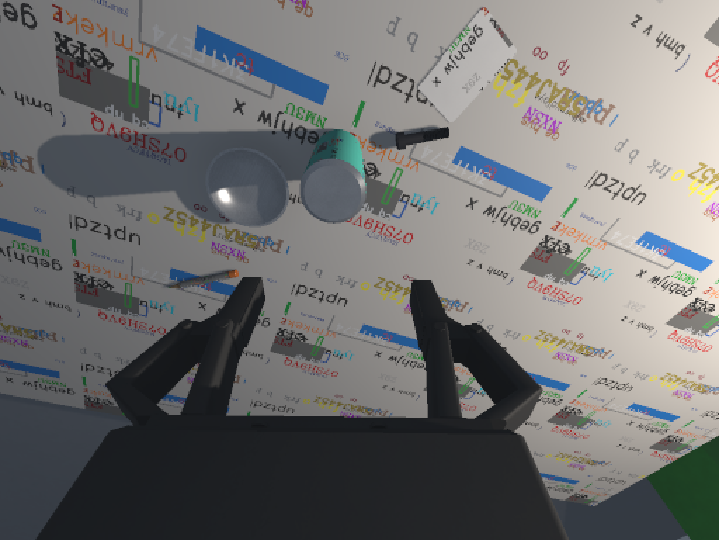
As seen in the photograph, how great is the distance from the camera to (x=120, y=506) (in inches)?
2.82

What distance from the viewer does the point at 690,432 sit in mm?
694

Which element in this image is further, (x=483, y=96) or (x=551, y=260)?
(x=551, y=260)

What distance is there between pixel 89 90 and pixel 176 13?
0.405ft

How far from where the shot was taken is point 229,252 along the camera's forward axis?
43.2cm

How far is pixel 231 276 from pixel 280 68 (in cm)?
26.0

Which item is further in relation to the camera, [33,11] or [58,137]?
[58,137]

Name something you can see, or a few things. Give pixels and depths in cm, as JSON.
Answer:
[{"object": "card", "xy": [468, 65], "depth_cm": 32.2}, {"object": "bowl", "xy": [247, 187], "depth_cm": 38.1}, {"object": "can", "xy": [334, 179], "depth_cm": 24.7}, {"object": "bolt", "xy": [420, 137], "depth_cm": 34.4}, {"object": "pen", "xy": [207, 279], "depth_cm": 44.3}]

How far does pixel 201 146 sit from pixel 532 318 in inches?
20.45

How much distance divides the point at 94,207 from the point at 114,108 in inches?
5.03

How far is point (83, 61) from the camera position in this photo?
1.030ft

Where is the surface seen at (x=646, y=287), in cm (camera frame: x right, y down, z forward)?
(42.7, 2.6, 47.9)

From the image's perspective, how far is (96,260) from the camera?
1.428ft

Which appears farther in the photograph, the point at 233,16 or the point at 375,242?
the point at 375,242

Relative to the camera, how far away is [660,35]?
31.2 cm

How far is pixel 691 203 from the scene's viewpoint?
16.03 inches

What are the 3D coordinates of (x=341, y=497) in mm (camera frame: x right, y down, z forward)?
(-4, 52, 74)

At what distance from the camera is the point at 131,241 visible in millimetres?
420
